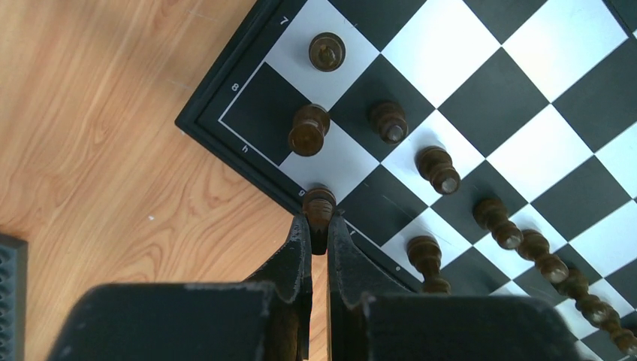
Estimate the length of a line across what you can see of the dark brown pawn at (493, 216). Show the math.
Actual size ≈ 2.7 cm
Endpoints: (479, 202), (519, 243)
Apparent size = √((519 - 479)² + (243 - 202)²) = 57 px
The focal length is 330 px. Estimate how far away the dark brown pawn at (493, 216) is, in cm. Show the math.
Distance = focal length · actual size / apparent size = 330 · 2.7 / 57 = 15.6 cm
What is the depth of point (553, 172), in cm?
15.7
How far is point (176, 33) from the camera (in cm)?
15.6
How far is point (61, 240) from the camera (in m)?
0.211
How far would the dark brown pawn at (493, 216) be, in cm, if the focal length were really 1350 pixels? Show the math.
Distance = focal length · actual size / apparent size = 1350 · 2.7 / 57 = 63.9 cm
